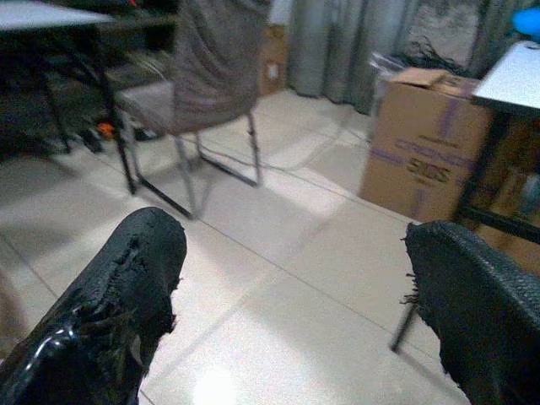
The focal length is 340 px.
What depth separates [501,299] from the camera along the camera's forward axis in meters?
0.065

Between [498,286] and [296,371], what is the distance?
0.906m

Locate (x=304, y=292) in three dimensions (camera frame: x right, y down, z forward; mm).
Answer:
(108, 284, 1062)

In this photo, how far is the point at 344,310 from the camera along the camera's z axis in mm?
1015

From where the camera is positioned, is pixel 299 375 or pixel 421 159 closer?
pixel 299 375

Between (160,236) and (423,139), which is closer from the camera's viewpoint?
(160,236)

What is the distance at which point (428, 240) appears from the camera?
0.293 ft

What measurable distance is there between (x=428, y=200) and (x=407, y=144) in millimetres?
227

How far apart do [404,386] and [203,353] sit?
51.1 cm

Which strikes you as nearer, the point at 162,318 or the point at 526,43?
the point at 162,318

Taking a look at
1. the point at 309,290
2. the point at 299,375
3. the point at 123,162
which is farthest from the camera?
the point at 123,162

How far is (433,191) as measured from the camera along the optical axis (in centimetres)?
125.6

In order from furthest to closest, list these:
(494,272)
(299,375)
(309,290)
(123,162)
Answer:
1. (123,162)
2. (309,290)
3. (299,375)
4. (494,272)

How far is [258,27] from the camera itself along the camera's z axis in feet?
3.483

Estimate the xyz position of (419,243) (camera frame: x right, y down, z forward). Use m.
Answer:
(0.042, 0.012, 0.096)

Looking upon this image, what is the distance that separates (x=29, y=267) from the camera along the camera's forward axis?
3.686 feet

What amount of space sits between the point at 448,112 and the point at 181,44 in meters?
0.846

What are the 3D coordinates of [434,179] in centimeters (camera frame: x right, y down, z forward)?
(59.3, -7.6, 123.2)

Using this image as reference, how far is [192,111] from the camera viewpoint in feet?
3.615

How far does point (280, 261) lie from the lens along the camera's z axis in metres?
1.163

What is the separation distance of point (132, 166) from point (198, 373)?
1.040m

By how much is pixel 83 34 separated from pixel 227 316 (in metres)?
0.971

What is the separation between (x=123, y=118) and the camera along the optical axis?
1.363 metres
